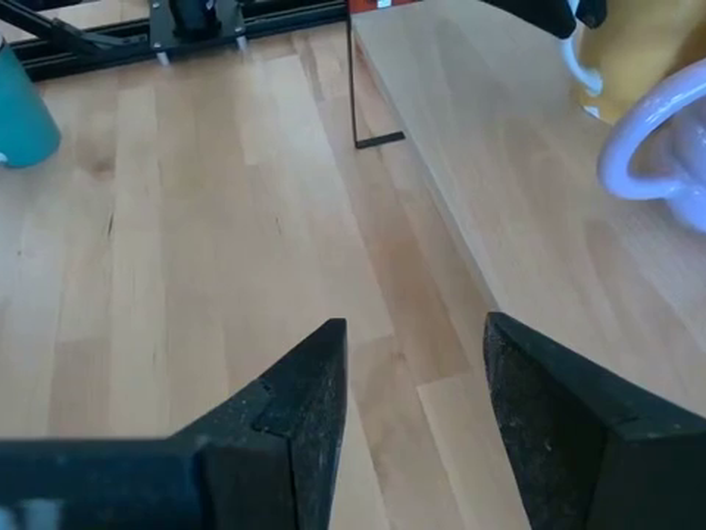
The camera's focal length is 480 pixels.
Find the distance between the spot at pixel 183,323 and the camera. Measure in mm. 411mm, roughly.
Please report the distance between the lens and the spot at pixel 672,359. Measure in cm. I'd estimate 20.9cm.
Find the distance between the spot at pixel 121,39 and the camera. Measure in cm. The camera is 63.1cm from the spot at pixel 121,39.
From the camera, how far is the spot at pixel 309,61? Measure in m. 0.617m or so.
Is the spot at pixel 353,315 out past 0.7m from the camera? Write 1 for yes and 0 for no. 0
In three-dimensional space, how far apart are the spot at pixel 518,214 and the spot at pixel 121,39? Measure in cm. Somewhere around 60.7cm.
